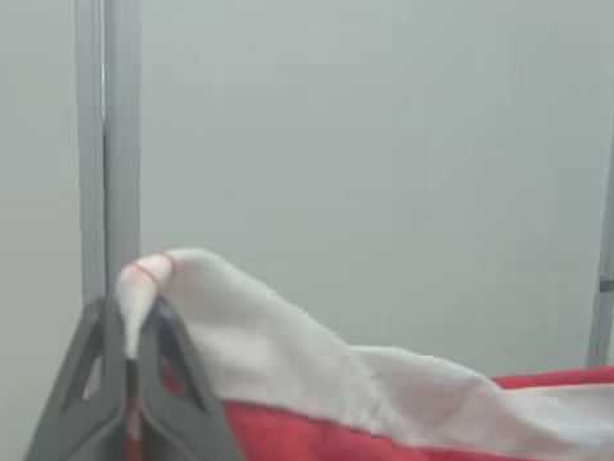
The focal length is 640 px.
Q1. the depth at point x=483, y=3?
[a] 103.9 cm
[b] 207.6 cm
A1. a

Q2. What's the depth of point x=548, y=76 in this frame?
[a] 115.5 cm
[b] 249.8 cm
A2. a

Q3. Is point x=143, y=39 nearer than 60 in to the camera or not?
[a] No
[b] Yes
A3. b

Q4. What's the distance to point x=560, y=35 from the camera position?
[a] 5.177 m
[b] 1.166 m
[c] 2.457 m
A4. b

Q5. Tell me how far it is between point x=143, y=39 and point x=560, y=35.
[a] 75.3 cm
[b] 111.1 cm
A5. a

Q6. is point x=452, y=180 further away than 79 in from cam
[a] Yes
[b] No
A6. b

